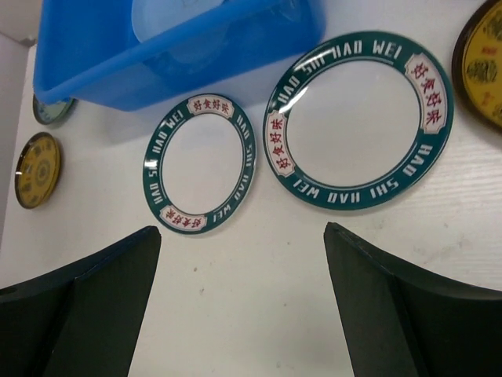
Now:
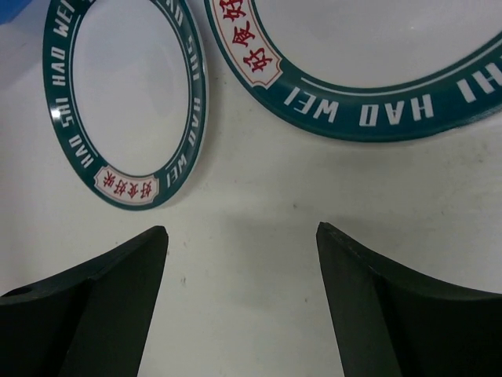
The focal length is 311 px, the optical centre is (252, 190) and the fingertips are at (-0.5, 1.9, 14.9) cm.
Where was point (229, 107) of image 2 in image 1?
[262, 184]
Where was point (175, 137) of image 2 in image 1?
[225, 194]
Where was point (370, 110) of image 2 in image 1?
[333, 195]
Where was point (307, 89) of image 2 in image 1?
[305, 181]
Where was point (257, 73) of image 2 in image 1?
[282, 169]
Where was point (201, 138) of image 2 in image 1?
[243, 197]
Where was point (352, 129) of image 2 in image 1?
[323, 203]
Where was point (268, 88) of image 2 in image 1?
[286, 177]
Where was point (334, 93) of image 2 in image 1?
[318, 185]
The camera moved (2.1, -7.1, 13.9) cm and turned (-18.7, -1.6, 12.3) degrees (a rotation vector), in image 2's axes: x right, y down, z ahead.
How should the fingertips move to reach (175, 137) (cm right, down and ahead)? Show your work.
Match in image 1: (225, 194)
Lens distortion: small
With the camera's turn undone = (225, 194) rotated by (18.7, 1.6, -12.3) degrees = (223, 95)
Shift in x = 223 - 175 = 48 px
Pixels from centre = 223 - 252 = -29 px
Depth = (focal length * move right - pixels from centre * move ahead) / shift = (311 * 2.1 - (-29) * 13.9) / 48 = (653.1 - (-403.1)) / 48 = 1056.2 / 48 = 22.0 cm
Right of the camera = (x - centre x) * depth / focal length = (175 - 252) * 22.0 / 311 = -5.4 cm
Down from the camera = (y - centre y) * depth / focal length = (137 - 190) * 22.0 / 311 = -3.7 cm
Offset = (right, down, depth) - fingertips = (-5.4, -3.7, 22.0) - (-0.5, 1.9, 14.9) = (-4.9, -5.6, 7.1) cm
Between the fingers? no
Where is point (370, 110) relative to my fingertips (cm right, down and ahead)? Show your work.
Match in image 1: (333, 195)
Lens distortion: small
With the camera's turn undone = (333, 195) rotated by (18.7, 1.6, -12.3) degrees = (335, 71)
Shift in y = 71 - 110 = -39 px
Pixels from centre = 71 - 190 = -119 px
Depth = (focal length * move down - pixels from centre * move ahead) / shift = (311 * (-7.1) - (-119) * 13.9) / (-39) = (-2208.1 - (-1654.1)) / (-39) = -554 / (-39) = 14.2 cm
Right of the camera = (x - centre x) * depth / focal length = (370 - 252) * 14.2 / 311 = 5.4 cm
Down from the camera = (y - centre y) * depth / focal length = (110 - 190) * 14.2 / 311 = -3.7 cm
Offset = (right, down, depth) - fingertips = (5.4, -3.7, 14.2) - (-0.5, 1.9, 14.9) = (5.9, -5.6, -0.7) cm
Between the fingers? no
